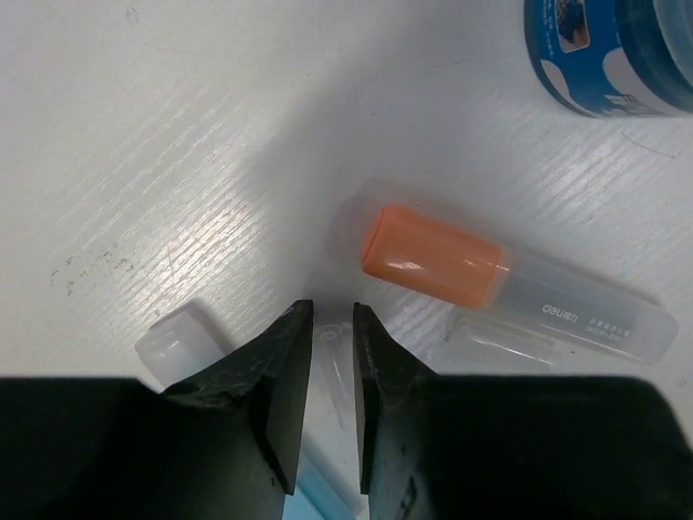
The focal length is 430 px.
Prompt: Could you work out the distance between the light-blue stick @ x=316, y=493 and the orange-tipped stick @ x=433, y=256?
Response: 104 mm

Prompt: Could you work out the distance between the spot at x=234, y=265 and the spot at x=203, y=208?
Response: 21 mm

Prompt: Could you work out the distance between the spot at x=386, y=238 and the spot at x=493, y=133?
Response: 49 mm

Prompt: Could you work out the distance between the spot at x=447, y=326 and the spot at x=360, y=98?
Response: 85 mm

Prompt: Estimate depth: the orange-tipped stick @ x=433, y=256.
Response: 129 mm

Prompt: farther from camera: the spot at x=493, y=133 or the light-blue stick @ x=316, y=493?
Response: the light-blue stick @ x=316, y=493

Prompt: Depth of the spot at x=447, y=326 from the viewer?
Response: 156 mm

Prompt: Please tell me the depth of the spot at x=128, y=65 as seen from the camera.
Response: 123 mm

